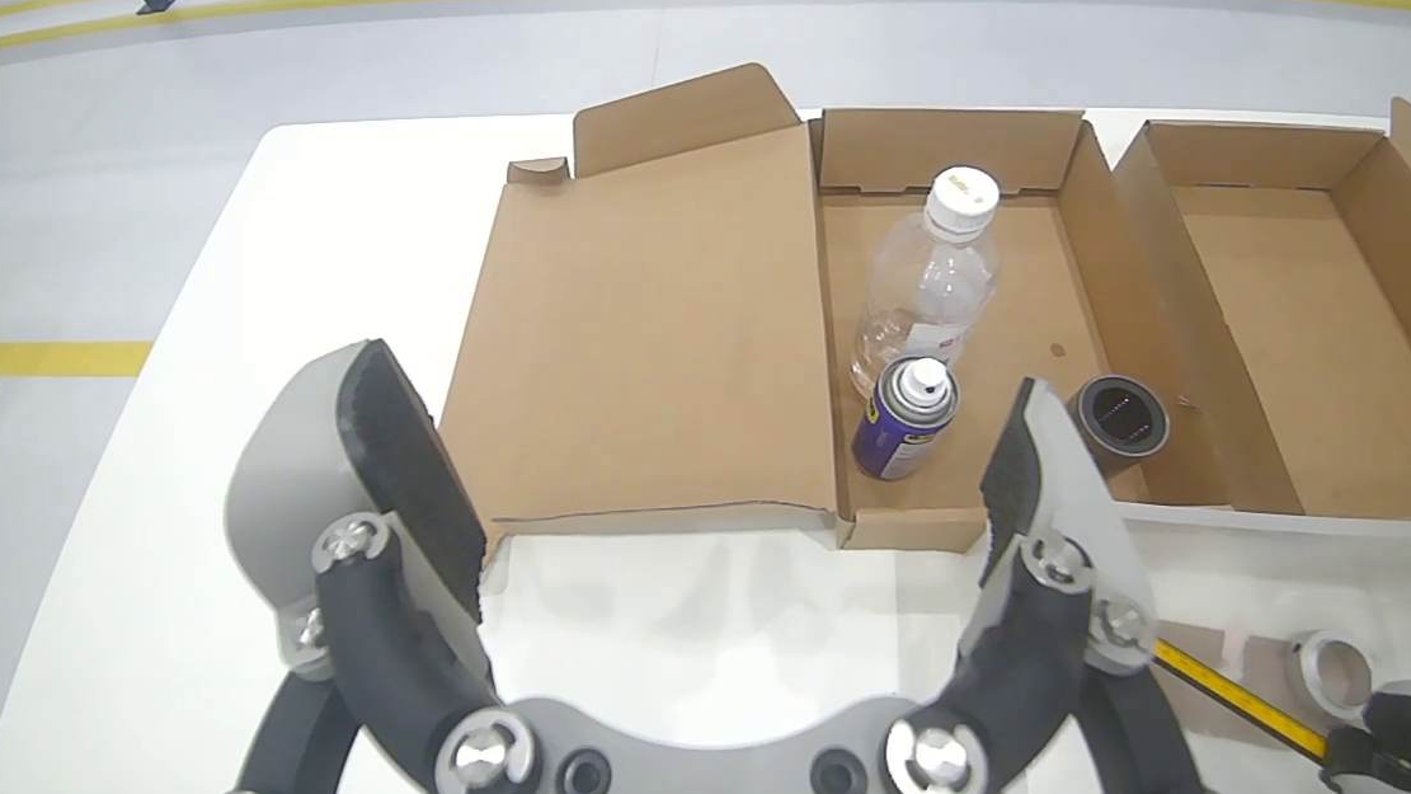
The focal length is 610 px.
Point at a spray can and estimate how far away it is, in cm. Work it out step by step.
Position in the image: (911, 404)
Endpoints: (869, 399), (936, 435)
Apparent size = sqrt((936 - 869)**2 + (435 - 399)**2) = 76 px
Real size ~ 3.9 cm
Distance = focal length * real size / apparent size = 610 * 3.9 / 76 = 31.3 cm
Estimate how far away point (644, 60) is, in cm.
192.3
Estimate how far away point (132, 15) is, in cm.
227.5
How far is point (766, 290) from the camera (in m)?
0.406
